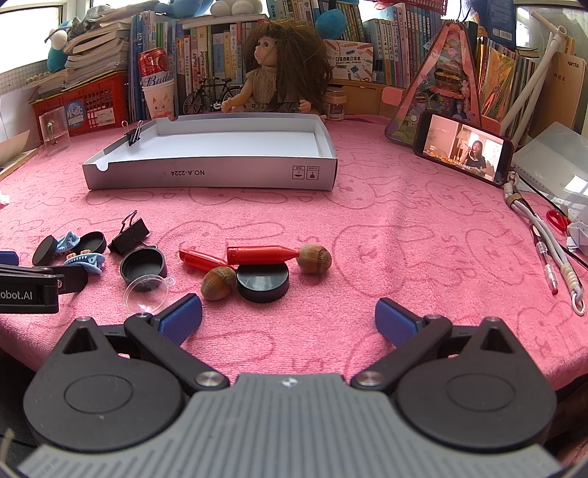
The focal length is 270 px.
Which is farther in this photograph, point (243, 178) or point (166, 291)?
point (243, 178)

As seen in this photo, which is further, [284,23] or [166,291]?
[284,23]

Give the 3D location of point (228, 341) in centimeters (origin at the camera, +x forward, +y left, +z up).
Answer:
(13.9, 3.4, -5.9)

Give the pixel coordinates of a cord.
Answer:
[555, 253]

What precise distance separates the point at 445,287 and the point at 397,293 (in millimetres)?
41

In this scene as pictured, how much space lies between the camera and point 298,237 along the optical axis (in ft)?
0.71

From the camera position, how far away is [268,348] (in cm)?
13.8

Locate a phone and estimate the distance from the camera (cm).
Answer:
(463, 149), 35.6 cm

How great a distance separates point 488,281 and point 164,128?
0.53 metres

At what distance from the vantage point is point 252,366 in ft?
0.42

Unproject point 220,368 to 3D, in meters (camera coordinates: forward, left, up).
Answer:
(0.126, 0.036, -0.069)

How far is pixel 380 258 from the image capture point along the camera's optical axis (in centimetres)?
19.7

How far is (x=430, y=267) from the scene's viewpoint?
0.19 meters

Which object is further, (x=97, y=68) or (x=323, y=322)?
(x=97, y=68)

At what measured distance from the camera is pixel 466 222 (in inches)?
9.74

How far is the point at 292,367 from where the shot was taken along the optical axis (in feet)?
0.42

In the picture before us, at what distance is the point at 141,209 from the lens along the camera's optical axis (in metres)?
0.24

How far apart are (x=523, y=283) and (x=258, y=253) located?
225 millimetres

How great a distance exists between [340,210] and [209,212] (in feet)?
0.40
